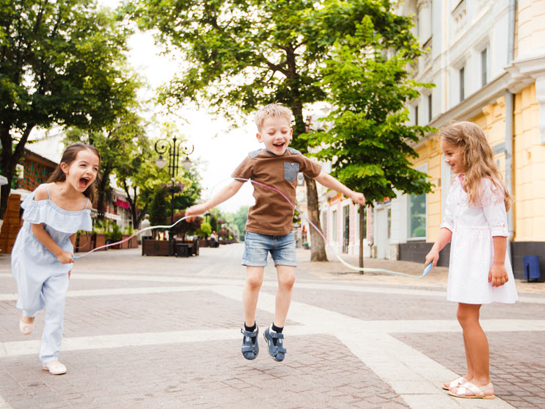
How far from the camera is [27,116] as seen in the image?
18.5 metres

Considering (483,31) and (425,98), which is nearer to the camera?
(483,31)

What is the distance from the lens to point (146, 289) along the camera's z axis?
854 cm

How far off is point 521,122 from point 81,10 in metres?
15.1

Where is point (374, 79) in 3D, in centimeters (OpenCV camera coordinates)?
(250, -305, 1312)

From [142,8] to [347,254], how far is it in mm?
18109

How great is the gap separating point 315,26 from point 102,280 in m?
10.3

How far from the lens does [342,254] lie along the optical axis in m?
31.5

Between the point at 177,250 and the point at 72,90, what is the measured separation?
7568 mm

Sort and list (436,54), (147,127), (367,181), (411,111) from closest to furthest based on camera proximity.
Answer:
(367,181) → (436,54) → (411,111) → (147,127)

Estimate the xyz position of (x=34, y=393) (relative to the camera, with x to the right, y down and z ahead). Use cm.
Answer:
(-134, 107, 300)

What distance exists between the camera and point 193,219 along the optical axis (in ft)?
56.9

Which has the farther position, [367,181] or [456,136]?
[367,181]

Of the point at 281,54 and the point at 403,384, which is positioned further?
the point at 281,54

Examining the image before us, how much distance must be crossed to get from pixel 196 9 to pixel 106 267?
9355 mm

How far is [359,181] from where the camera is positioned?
13203 millimetres

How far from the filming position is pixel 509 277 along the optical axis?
3.01 meters

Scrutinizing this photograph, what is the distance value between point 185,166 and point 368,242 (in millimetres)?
10530

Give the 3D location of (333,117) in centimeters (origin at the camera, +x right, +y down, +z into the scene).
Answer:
(150, -216, 1322)

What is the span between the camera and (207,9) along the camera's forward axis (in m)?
18.0

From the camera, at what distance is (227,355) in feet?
13.2

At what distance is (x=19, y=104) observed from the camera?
1789cm

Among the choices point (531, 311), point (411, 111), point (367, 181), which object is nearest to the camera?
point (531, 311)
